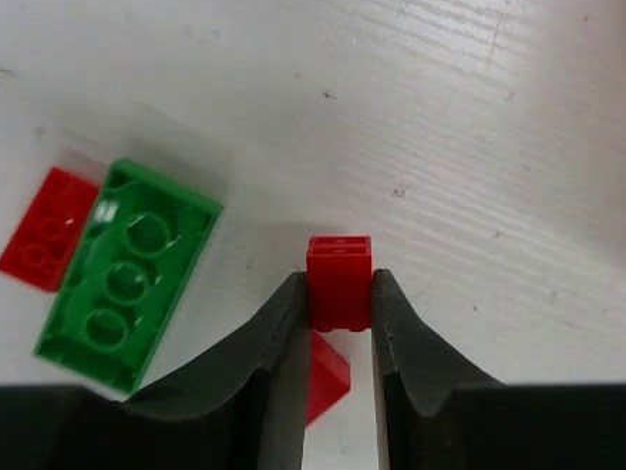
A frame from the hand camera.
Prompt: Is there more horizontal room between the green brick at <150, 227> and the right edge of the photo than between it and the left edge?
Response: Yes.

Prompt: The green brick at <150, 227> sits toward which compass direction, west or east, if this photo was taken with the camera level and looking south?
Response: East.

